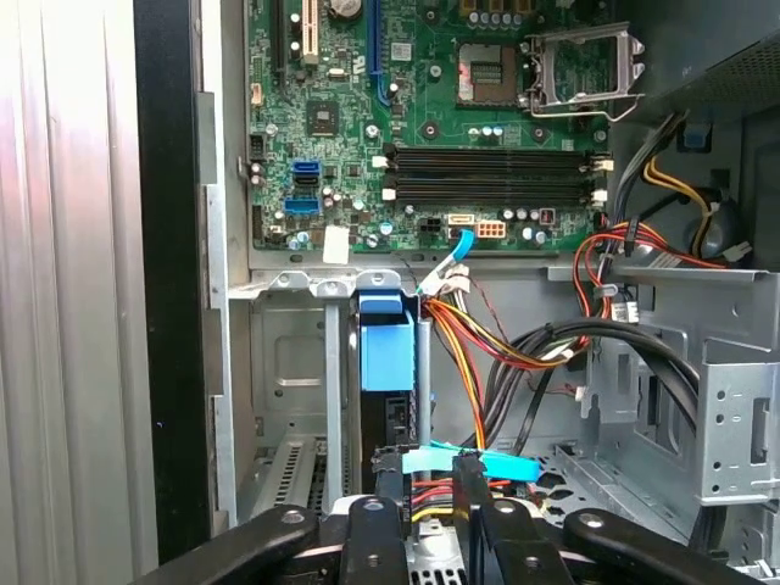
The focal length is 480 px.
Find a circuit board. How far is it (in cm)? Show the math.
Position in the image: (434, 85)
Edge pixels: (250, 126), (606, 126)
Size in pixels = 606 - 250 = 356 px
Actual size ≈ 24.3 cm
Distance = focal length × actual size / size in pixels = 480 × 24.3 / 356 = 32.8 cm
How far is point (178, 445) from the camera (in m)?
0.17
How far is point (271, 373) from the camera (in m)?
0.34
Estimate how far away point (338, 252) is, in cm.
27.4
